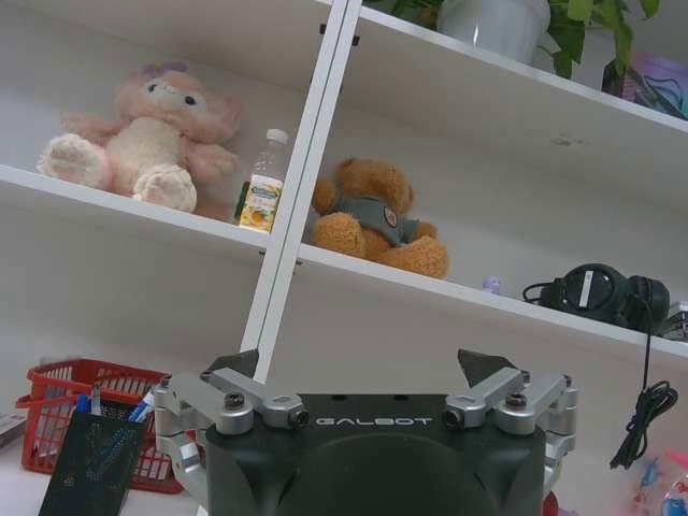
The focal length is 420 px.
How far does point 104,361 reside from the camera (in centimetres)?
68.1

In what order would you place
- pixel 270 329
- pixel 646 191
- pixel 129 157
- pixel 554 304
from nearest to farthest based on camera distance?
pixel 270 329, pixel 129 157, pixel 554 304, pixel 646 191

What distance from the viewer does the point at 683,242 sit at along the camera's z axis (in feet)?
2.920

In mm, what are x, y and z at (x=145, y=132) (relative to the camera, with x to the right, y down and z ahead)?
(-278, -187, 604)

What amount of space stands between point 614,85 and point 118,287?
3.041 feet

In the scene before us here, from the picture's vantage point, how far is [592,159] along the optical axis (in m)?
0.777

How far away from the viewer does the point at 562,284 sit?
0.668 meters

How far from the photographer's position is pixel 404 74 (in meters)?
0.664

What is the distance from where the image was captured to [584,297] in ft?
2.067

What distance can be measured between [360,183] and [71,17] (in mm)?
572

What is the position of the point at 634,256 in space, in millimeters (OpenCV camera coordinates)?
(619, -12, 868)

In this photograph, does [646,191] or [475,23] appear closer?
[475,23]

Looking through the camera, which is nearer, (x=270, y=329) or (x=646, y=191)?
(x=270, y=329)

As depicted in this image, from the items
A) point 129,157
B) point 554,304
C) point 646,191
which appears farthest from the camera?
point 646,191

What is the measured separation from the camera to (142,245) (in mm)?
711

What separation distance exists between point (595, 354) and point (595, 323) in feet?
1.059

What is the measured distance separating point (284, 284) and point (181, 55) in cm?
51.2

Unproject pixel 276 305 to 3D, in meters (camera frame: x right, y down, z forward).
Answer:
(-0.074, 0.053, 0.505)

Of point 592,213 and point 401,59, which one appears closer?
point 401,59

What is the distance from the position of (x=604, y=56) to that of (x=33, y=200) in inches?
43.21

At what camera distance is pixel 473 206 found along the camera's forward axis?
2.686 ft

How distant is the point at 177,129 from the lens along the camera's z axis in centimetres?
63.1

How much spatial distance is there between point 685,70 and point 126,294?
1044mm
